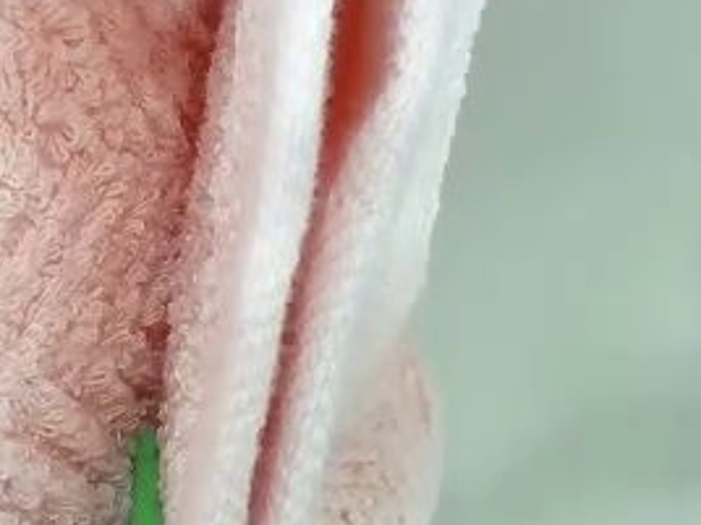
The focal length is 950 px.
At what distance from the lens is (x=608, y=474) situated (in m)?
0.53

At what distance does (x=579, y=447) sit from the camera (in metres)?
0.53

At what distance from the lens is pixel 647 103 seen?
0.48 meters

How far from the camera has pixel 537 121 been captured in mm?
494

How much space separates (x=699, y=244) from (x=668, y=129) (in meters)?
0.06

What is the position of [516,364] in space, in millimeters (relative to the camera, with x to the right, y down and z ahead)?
(94, 57, 526)

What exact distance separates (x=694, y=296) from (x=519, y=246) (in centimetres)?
10.0

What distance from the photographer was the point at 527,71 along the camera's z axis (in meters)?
0.49

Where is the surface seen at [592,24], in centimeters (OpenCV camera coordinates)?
(12.8, -12.2, 47.5)

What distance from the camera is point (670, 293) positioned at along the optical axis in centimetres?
49.7

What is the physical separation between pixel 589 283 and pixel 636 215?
0.04 meters

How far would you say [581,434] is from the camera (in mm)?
525

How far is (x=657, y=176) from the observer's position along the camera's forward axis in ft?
1.59

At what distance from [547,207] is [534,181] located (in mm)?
16
